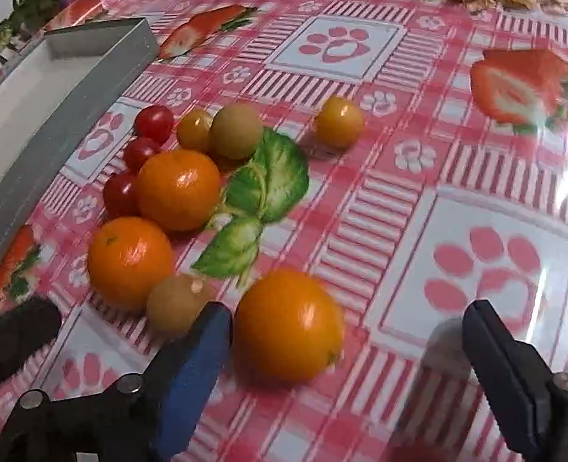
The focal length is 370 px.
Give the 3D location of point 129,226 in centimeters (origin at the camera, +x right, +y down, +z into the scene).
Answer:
(-6.3, -0.1, 14.3)

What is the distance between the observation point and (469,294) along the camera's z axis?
0.399 feet

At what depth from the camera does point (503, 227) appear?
0.130 metres

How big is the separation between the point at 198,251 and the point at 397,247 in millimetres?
85

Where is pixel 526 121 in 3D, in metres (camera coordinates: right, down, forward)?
(0.120, -0.055, 0.152)

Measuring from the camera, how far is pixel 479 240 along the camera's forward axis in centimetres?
13.0

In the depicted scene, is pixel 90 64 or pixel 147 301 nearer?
pixel 147 301

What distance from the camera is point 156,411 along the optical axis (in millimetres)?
70

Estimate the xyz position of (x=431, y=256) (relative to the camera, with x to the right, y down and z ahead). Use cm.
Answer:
(5.5, 1.0, 13.3)

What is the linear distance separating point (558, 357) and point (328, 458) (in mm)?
87

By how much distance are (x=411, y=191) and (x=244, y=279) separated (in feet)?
0.257

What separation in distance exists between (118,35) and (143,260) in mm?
246

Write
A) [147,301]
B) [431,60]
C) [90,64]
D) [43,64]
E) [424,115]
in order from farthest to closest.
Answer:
[43,64], [90,64], [431,60], [424,115], [147,301]

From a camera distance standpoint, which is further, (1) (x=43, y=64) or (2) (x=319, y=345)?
(1) (x=43, y=64)

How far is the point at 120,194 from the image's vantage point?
173mm

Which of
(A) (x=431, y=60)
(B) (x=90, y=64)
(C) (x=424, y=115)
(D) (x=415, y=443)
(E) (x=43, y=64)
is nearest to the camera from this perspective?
(D) (x=415, y=443)

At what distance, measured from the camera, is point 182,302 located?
13.0 cm

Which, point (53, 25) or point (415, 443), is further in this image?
point (53, 25)

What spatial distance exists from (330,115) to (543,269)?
0.111 m

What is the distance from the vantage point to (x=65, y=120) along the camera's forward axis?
21.9 cm

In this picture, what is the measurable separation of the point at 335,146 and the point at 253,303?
9.3 centimetres

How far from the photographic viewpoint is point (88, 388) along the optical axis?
0.471 ft

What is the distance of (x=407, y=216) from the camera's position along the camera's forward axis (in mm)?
145
